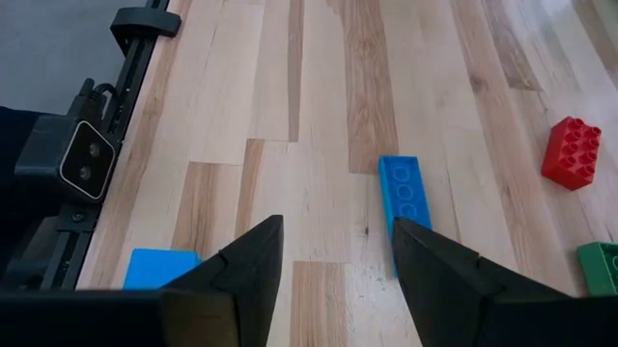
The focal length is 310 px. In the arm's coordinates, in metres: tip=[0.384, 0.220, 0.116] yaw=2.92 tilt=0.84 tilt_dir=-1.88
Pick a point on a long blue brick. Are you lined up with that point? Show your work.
Long blue brick: at (406, 197)
Going straight down, the gripper lands at: (306, 283)
Error right in the image ≈ 0.078 m
Error up in the image ≈ 0.065 m
Image right, in the arm's axes = (cos(yaw), sin(yaw)) = (cos(2.92), sin(2.92)) = (-0.976, 0.220)
Image up, in the arm's axes = (-sin(yaw), cos(yaw)) = (-0.220, -0.976)
Move = error right * image right + error up * image up = 0.078 * (-0.976, 0.220) + 0.065 * (-0.220, -0.976) = (-0.090, -0.046) m
Target = tip + move = (0.384, 0.220) + (-0.090, -0.046) = (0.294, 0.174) m
Length of the move = sqrt((-0.090)^2 + (-0.046)^2) = 0.101 m
Lined up (within 0.02 m)? 0.101 >= 0.02, so no
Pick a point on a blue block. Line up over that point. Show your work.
Blue block: at (159, 268)
Going straight down, the gripper lands at: (306, 283)
Error right in the image ≈ -0.092 m
Error up in the image ≈ 0.002 m
Image right, in the arm's axes = (cos(yaw), sin(yaw)) = (cos(2.92), sin(2.92)) = (-0.976, 0.220)
Image up, in the arm's axes = (-sin(yaw), cos(yaw)) = (-0.220, -0.976)
Move = error right * image right + error up * image up = -0.092 * (-0.976, 0.220) + 0.002 * (-0.220, -0.976) = (0.089, -0.022) m
Target = tip + move = (0.384, 0.220) + (0.089, -0.022) = (0.473, 0.198) m
Length of the move = sqrt(0.089^2 + (-0.022)^2) = 0.092 m
Lined up before moving (within 0.02 m)? 0.092 >= 0.02, so no
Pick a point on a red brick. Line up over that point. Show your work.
Red brick: at (570, 151)
Going straight down, the gripper lands at: (306, 283)
Error right in the image ≈ 0.235 m
Error up in the image ≈ 0.113 m
Image right, in the arm's axes = (cos(yaw), sin(yaw)) = (cos(2.92), sin(2.92)) = (-0.976, 0.220)
Image up, in the arm's axes = (-sin(yaw), cos(yaw)) = (-0.220, -0.976)
Move = error right * image right + error up * image up = 0.235 * (-0.976, 0.220) + 0.113 * (-0.220, -0.976) = (-0.254, -0.059) m
Target = tip + move = (0.384, 0.220) + (-0.254, -0.059) = (0.130, 0.161) m
Length of the move = sqrt((-0.254)^2 + (-0.059)^2) = 0.261 m
Lined up before moving (within 0.02 m)? 0.261 >= 0.02, so no
